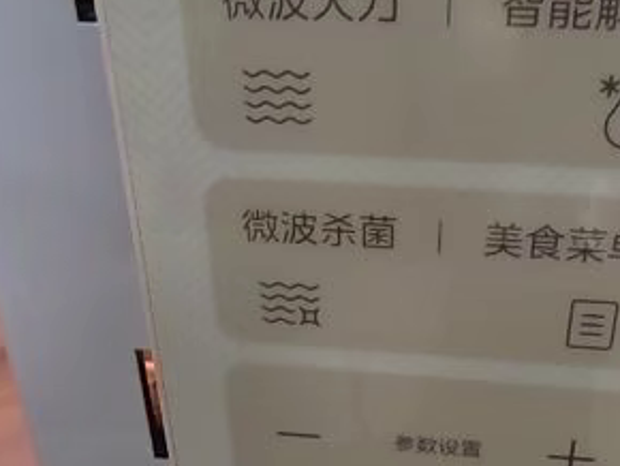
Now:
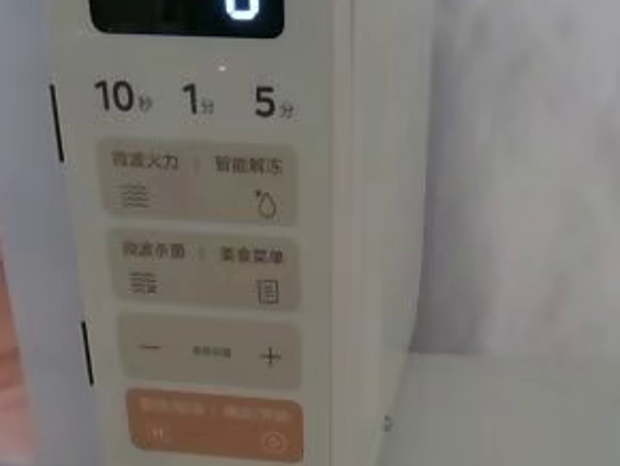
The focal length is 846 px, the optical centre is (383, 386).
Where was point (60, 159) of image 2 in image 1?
[83, 12]
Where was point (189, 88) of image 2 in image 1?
out of view
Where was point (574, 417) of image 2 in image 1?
out of view
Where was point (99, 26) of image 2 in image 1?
out of view
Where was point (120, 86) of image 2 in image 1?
out of view
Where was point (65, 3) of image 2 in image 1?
out of view
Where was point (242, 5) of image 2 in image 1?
out of view
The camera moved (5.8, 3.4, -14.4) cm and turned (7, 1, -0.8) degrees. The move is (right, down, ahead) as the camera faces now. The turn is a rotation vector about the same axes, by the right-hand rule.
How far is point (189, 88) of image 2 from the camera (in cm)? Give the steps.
In image 1: out of view, so can't triangulate
Estimated depth ≈ 22.7 cm
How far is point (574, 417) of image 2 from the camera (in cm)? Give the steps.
In image 1: out of view, so can't triangulate
Estimated depth ≈ 47.4 cm
